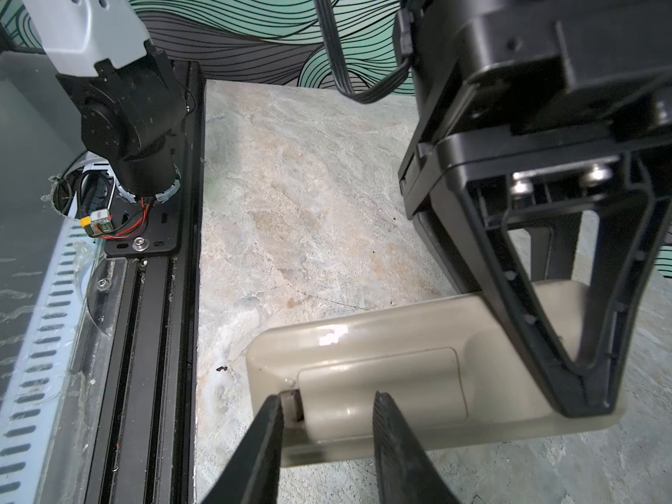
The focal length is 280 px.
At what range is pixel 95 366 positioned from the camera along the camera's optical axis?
0.242m

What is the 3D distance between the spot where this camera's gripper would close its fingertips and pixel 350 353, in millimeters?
19

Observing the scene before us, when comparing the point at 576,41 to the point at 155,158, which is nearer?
the point at 576,41

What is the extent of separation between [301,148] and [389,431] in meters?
0.443

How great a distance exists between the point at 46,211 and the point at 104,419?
9.19 inches

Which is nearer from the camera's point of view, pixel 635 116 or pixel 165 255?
pixel 635 116

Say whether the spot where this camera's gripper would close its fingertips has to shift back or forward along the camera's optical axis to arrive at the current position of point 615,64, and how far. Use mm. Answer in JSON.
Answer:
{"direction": "back", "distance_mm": 32}

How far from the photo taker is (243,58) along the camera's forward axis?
548 mm

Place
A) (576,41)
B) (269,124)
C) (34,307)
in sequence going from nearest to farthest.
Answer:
(576,41), (34,307), (269,124)

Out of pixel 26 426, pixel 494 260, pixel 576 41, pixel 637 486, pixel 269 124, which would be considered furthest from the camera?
pixel 269 124

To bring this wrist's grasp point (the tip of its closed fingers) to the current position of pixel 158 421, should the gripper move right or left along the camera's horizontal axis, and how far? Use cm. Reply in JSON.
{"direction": "left", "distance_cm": 14.6}

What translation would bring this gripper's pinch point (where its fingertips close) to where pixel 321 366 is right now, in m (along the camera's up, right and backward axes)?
(0.011, -0.001, -0.007)

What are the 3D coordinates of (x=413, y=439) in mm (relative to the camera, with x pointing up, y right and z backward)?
(-45, 20, -74)

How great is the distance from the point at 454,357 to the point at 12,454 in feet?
1.037

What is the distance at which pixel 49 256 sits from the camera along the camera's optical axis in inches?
11.11

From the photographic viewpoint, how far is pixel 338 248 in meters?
0.372

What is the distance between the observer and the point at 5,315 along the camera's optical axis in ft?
0.807

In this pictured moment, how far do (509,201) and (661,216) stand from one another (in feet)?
0.139

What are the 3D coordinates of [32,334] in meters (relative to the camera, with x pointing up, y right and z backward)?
(-0.069, -0.270, -0.243)

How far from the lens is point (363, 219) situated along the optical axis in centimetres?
41.0

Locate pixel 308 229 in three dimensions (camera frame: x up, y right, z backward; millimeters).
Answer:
(28, -36, -378)

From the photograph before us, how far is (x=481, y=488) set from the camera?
26.4 cm

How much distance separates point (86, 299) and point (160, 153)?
0.518 ft

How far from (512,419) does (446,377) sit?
0.080ft

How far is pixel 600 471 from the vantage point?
295 mm

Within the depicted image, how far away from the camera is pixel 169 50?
50.6 centimetres
